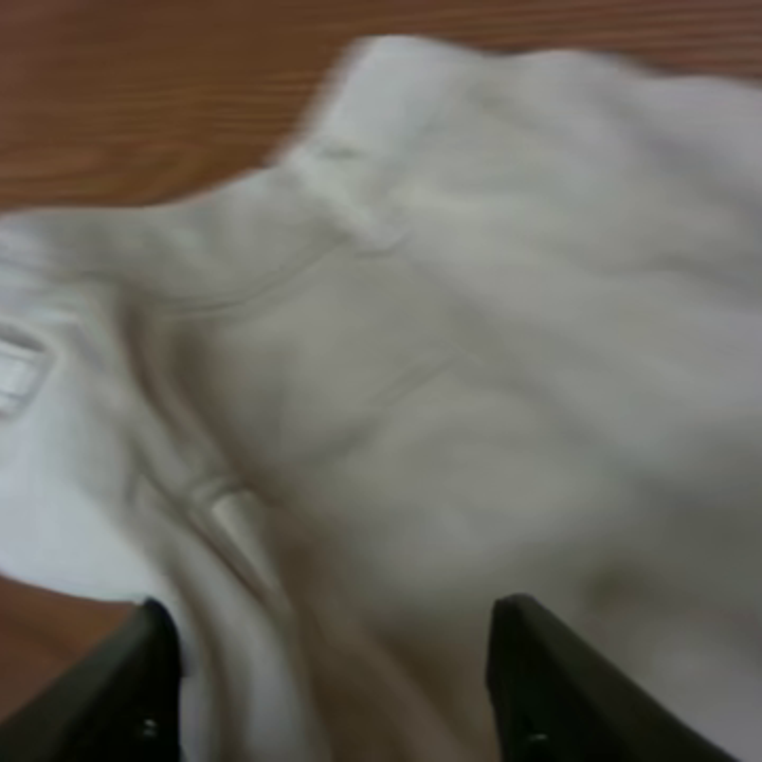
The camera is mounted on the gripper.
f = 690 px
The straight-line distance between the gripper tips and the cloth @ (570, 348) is 121mm.
